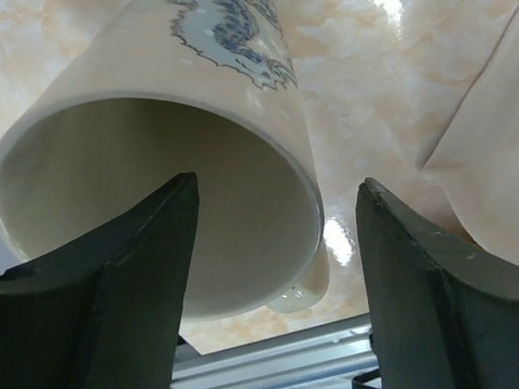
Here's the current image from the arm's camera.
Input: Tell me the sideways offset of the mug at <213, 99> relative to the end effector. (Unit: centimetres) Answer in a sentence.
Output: Laterally, the mug at <213, 99> lies away from the gripper tips by 1.4 centimetres to the left.
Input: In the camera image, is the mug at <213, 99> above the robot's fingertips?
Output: Yes.
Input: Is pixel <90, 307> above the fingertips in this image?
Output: No.
